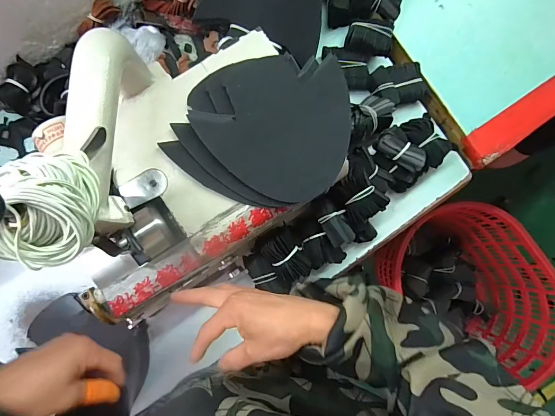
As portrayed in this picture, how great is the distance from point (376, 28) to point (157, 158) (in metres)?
0.42

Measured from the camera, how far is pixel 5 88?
0.44 meters

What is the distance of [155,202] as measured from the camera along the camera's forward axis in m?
0.39

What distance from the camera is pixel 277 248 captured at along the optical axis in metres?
0.47

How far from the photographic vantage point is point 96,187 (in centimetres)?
22.6

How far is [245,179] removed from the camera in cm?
39.7

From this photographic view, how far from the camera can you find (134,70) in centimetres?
35.6

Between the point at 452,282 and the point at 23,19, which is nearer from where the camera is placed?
the point at 23,19

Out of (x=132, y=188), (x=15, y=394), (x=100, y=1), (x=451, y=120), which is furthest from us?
(x=451, y=120)

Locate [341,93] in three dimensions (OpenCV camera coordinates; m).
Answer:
(0.075, -0.138, 0.405)

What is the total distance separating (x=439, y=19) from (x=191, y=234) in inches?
22.28

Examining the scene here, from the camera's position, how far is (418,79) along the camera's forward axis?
56.3 cm

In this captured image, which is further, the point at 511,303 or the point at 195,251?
the point at 511,303

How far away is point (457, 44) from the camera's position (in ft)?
1.99

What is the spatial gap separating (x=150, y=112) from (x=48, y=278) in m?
0.34

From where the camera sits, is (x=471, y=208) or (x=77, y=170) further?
(x=471, y=208)

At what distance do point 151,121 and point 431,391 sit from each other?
397 mm

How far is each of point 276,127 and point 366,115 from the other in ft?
0.59

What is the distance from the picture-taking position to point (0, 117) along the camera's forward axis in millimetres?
502

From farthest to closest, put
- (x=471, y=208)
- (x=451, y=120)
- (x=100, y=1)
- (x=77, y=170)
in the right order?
(x=471, y=208) > (x=451, y=120) > (x=100, y=1) > (x=77, y=170)

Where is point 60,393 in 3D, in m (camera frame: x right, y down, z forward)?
(-0.191, 0.163, 0.275)

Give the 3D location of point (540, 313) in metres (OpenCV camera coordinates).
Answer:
(0.874, 0.352, 1.186)

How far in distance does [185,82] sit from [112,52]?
0.12 meters
